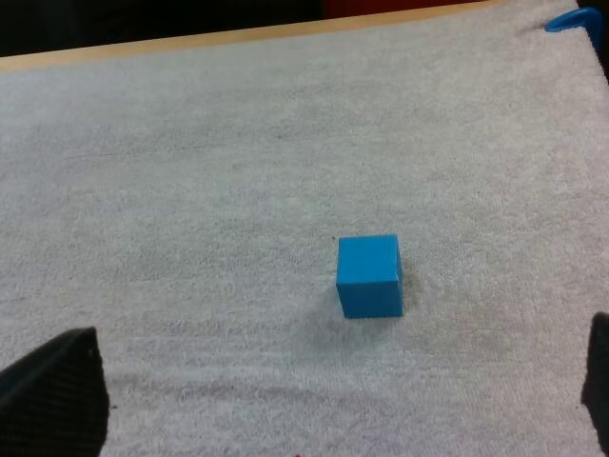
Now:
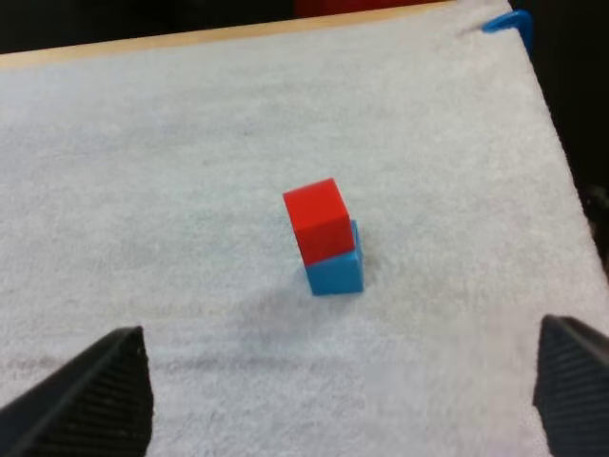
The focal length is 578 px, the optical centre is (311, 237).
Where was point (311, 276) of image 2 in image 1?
[344, 297]
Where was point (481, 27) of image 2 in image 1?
[545, 25]
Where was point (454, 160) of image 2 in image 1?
[511, 170]
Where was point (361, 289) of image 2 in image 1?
[399, 314]
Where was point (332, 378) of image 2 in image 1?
[363, 417]
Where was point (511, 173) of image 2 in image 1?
[578, 186]
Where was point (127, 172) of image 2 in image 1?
[152, 175]
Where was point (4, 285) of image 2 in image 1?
[15, 291]
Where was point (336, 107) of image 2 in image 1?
[379, 109]
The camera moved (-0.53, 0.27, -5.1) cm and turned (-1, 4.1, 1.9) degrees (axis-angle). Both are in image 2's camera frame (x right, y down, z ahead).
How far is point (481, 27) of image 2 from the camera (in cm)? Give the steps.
Match in image 1: (545, 25)
Lens distortion: small
With the camera's turn undone = (545, 25) rotated by (1, -4.1, -1.9) degrees = (492, 12)
Disparity in y = 12 - 27 = -15 px
Pixels from centre = 12 - 237 = -225 px
Depth = (focal length × move down - pixels from centre × move ahead) / disparity = (578 × 0.27 - (-225) × (-5.1)) / (-15) = (156.06 - 1147.5) / (-15) = -991.44 / (-15) = 66.1 cm
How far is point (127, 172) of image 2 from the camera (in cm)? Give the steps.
Match in image 1: (152, 175)
Lens distortion: small
With the camera's turn undone = (152, 175) rotated by (1, -4.1, -1.9) degrees = (104, 169)
Disparity in x = 104 - 127 = -23 px
Pixels from centre = 104 - 311 = -207 px
Depth = (focal length × move right - pixels from centre × move ahead) / disparity = (578 × (-0.53) - (-207) × (-5.1)) / (-23) = (-306.34 - 1055.7) / (-23) = -1362.04 / (-23) = 59.2 cm
